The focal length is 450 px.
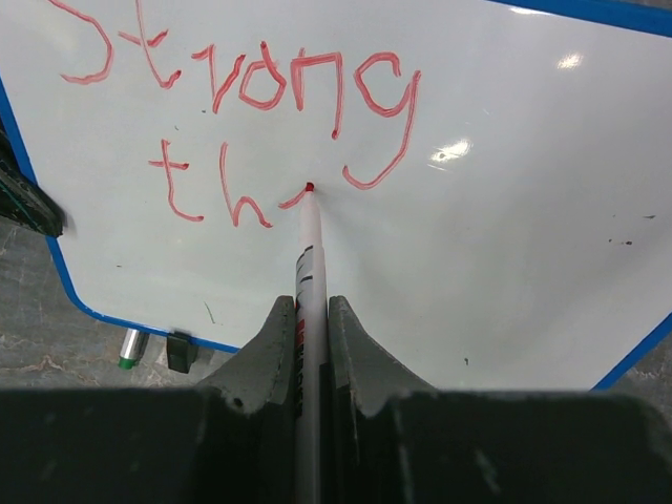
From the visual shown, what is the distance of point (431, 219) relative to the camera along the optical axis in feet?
0.61

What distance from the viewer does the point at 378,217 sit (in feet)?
0.63

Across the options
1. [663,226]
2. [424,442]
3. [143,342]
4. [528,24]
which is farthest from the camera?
[143,342]

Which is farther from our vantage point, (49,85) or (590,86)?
(49,85)

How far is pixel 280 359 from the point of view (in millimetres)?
91

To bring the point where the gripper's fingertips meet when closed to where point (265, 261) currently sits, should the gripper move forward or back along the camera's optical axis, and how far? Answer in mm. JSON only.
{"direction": "forward", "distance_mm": 71}

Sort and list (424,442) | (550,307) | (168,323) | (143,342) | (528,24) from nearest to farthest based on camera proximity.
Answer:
(424,442)
(528,24)
(550,307)
(168,323)
(143,342)

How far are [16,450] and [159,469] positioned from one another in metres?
0.01

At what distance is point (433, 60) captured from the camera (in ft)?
0.48

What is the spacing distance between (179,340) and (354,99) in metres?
0.18

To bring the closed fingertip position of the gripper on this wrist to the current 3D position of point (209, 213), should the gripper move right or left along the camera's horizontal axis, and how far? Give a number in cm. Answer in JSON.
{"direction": "left", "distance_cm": 5.2}

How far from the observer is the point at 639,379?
0.29m

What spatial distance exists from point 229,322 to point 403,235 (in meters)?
0.12

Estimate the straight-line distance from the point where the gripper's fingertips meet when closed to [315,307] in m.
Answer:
0.02

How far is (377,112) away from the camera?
16.1 cm

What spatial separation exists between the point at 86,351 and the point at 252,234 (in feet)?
0.57

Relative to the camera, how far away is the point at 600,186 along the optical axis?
0.545 ft

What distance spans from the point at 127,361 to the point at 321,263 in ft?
0.66

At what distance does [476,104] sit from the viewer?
0.15 meters

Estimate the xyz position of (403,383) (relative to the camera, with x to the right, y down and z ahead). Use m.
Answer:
(0.012, 0.023, 0.080)

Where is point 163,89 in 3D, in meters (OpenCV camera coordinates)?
(-0.065, -0.061, 0.168)

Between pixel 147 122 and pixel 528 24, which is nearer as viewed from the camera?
pixel 528 24

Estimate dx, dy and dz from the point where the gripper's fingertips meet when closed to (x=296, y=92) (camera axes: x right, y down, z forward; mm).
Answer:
(-8, -74, 11)

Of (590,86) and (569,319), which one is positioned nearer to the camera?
(590,86)

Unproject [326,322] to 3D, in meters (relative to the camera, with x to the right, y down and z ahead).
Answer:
(-0.003, 0.018, 0.118)

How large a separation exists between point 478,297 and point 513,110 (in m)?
0.09

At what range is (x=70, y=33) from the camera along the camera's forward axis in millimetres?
158
